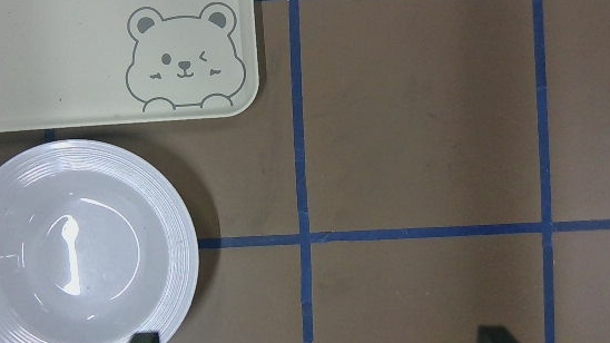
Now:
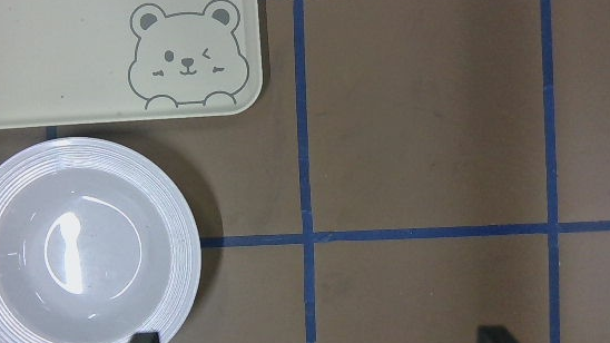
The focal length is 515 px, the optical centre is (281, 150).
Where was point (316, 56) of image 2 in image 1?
[312, 58]
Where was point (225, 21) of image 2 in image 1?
[222, 24]
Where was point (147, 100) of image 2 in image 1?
[145, 103]
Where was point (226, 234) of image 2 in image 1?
[223, 235]
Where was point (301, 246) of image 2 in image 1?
[297, 247]
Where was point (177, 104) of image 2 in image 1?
[175, 106]
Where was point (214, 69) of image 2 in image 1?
[211, 72]
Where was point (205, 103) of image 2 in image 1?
[202, 105]
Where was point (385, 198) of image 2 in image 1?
[381, 199]
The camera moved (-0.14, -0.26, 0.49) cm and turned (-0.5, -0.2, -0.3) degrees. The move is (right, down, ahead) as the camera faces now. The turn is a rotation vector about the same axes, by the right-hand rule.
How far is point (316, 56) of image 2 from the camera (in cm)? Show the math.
Match in image 1: (312, 58)
Lens distortion: small
Corrected for the turn = (312, 58) rotated by (0.5, 0.2, 0.3) degrees = (314, 54)
Disparity in x = 314 - 316 = -2 px, too small to triangulate
Depth ≈ 49.5 cm
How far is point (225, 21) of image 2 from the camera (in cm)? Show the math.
Match in image 1: (222, 24)
Lens distortion: small
Corrected for the turn = (222, 24) rotated by (0.5, 0.2, 0.3) degrees = (224, 19)
Disparity in y = 19 - 21 = -2 px, too small to triangulate
Depth ≈ 49.2 cm
